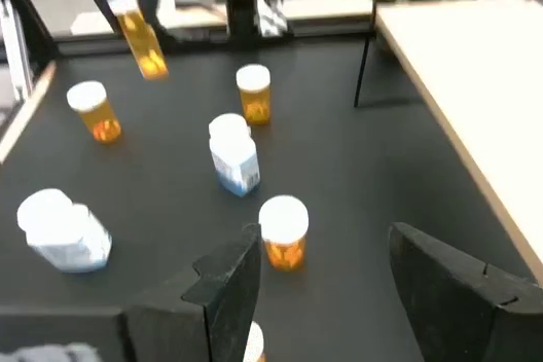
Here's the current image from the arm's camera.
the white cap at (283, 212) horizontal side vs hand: Left
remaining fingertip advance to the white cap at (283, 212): 0.18 meters
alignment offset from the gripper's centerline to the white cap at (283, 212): Left 0.02 meters and down 0.08 meters
